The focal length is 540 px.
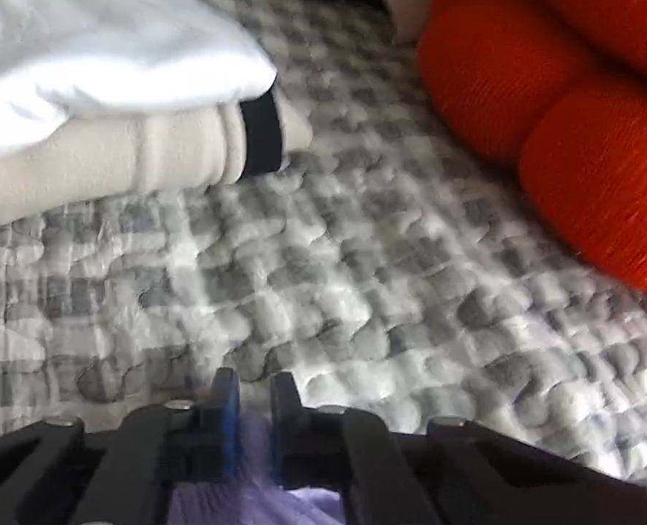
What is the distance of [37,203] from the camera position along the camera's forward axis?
17.9 centimetres

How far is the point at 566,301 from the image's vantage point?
0.838ft

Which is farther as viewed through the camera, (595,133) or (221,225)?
(595,133)

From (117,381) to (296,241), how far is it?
0.09 metres

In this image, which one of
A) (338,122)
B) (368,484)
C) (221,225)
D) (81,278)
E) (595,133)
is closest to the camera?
(368,484)

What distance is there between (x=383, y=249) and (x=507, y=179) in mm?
122

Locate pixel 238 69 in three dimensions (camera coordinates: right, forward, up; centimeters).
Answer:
(-3.1, 19.4, 7.3)

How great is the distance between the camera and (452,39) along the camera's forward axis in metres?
0.32

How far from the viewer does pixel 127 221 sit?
7.99 inches

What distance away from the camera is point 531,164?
28.2cm

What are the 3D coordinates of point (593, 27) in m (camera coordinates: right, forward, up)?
(0.160, 0.262, 0.132)

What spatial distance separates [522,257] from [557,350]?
0.215 ft

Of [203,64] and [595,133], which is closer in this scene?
[203,64]

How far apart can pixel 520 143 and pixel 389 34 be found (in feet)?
0.60

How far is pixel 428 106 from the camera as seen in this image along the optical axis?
343 millimetres

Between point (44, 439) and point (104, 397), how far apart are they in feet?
0.28

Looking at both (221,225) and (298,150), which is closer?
(221,225)

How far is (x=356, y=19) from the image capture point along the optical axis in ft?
1.37

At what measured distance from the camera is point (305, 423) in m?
0.10

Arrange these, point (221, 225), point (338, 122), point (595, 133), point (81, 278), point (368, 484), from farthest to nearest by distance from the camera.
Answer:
point (338, 122) > point (595, 133) > point (221, 225) > point (81, 278) > point (368, 484)

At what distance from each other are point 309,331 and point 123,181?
0.09 meters

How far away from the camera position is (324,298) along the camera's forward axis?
20.6 centimetres

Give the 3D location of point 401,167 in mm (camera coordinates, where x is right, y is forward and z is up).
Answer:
(42, 284, 51)
